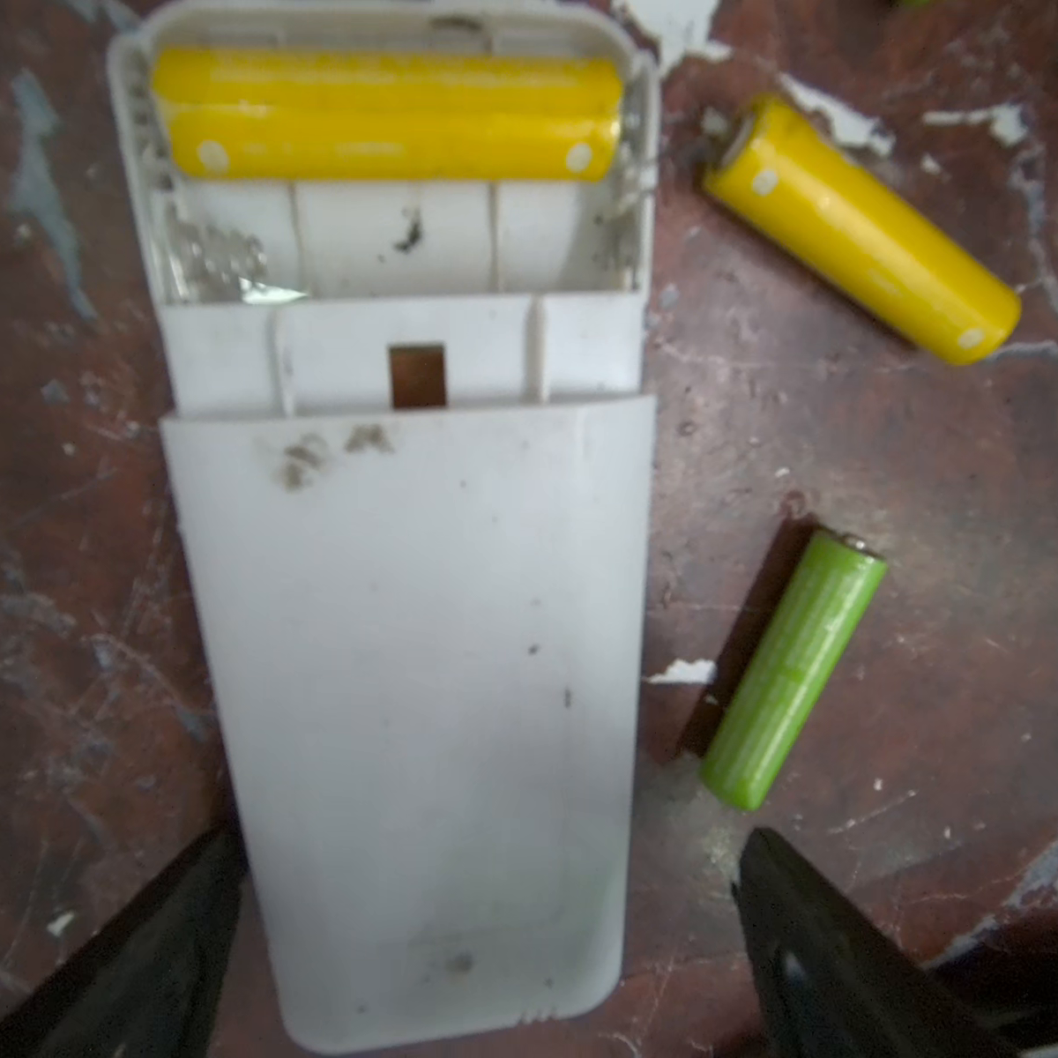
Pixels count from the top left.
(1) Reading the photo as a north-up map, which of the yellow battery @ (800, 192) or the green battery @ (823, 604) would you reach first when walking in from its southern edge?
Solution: the green battery
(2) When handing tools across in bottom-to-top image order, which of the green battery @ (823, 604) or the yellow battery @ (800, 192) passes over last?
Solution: the yellow battery
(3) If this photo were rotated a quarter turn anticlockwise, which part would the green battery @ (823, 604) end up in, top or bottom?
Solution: top
